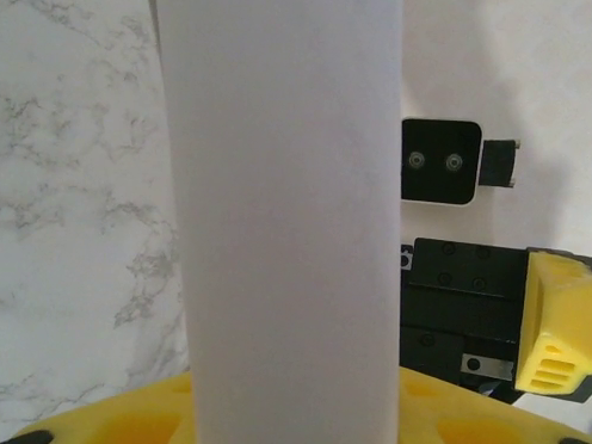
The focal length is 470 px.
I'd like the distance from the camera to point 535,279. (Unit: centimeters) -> I'd say 16.4 cm.
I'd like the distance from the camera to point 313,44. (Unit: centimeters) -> I'd say 5.0 cm.
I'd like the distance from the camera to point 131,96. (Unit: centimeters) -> I'd say 46.0 cm.
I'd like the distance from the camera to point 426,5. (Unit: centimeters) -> I'd say 50.5 cm.
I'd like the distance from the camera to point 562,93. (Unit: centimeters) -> I'd say 50.9 cm.
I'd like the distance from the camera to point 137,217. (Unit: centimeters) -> I'd say 45.7 cm.
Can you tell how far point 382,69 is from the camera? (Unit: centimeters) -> That's 5.4 cm.
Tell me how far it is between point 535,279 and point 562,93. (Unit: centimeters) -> They're about 43.3 cm apart.
